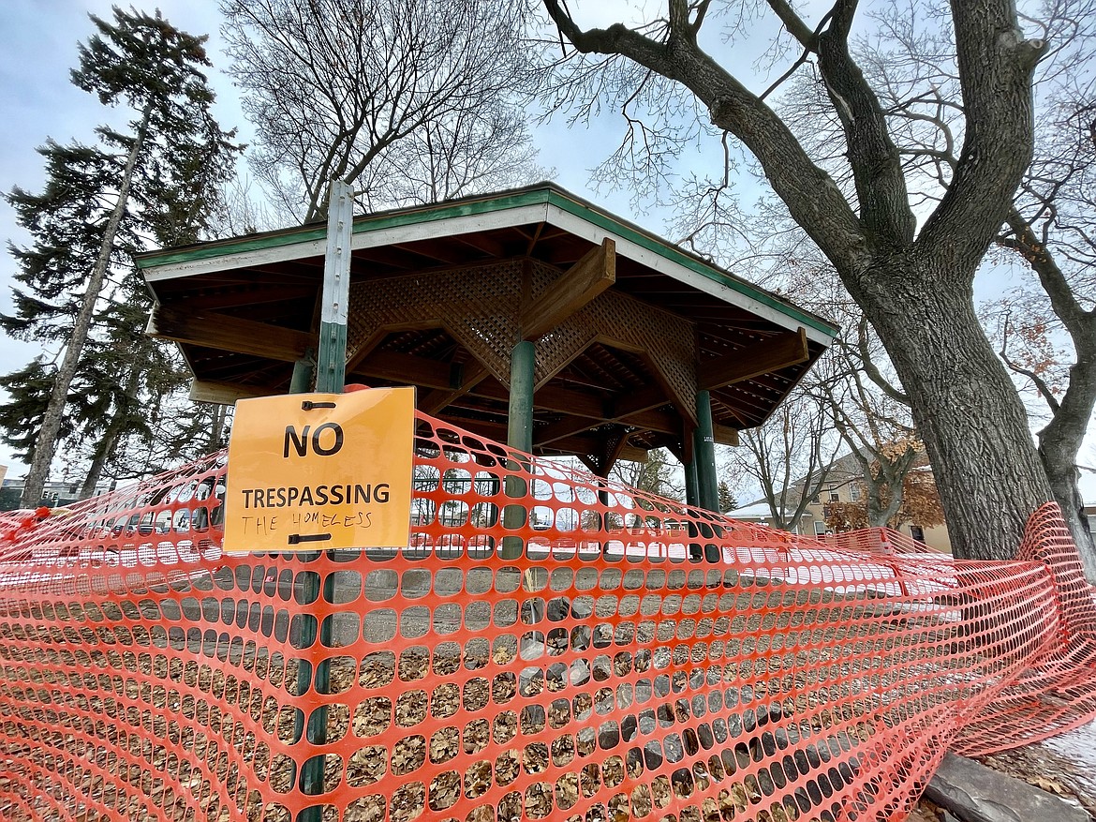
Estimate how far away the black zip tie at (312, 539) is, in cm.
109.3
